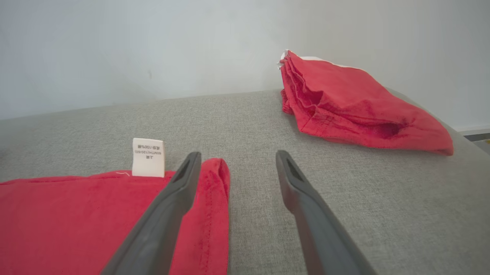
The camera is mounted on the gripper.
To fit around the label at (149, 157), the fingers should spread 1 in.
